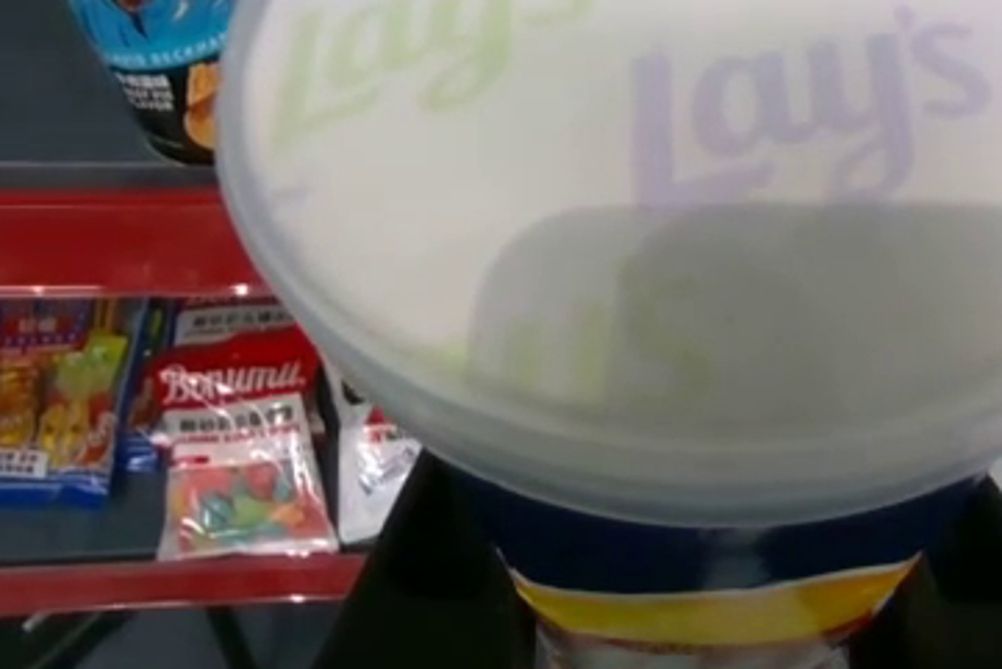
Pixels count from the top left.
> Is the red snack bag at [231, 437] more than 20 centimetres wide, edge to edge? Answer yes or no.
no
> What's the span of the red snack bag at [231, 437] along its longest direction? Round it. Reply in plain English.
I'd guess 16 centimetres.
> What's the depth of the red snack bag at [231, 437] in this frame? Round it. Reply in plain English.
It's 69 centimetres away.
